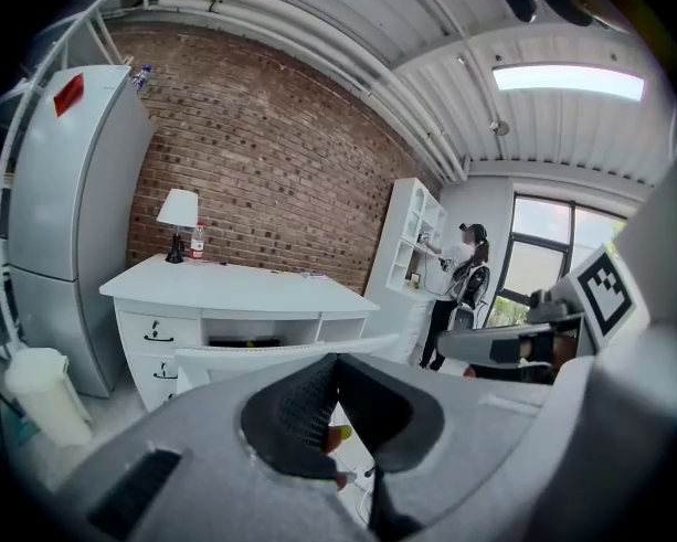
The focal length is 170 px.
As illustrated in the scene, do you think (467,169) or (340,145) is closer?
(340,145)

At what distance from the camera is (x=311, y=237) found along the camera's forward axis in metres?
1.366

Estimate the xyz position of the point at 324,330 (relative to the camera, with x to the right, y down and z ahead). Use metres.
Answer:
(-0.108, 0.451, 1.214)

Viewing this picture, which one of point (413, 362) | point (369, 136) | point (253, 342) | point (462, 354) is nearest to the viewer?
point (462, 354)

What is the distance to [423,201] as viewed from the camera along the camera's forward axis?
1.604m

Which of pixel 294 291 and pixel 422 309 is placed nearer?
pixel 294 291

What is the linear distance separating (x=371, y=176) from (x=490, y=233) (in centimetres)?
188.5

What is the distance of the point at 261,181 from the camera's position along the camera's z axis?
102.2 cm

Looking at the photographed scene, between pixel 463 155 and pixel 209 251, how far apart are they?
3.346 meters

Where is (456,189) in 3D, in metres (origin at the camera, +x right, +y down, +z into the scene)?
(1.906, -1.320, 2.212)

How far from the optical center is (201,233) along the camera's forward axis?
0.691 m

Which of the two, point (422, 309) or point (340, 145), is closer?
point (340, 145)

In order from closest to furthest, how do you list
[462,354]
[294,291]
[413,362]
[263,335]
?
[462,354] → [294,291] → [263,335] → [413,362]

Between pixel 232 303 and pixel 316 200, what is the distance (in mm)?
1054

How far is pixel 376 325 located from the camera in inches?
63.69

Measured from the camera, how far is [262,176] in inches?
39.96

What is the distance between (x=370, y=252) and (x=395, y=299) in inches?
23.11

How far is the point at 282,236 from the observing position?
1.221m

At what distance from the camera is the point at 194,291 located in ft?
1.586

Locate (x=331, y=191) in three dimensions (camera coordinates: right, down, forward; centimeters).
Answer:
(-5.6, -68.2, 134.8)

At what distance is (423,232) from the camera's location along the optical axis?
6.047 feet

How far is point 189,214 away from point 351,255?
1.339 m

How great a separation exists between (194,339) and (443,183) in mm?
3416
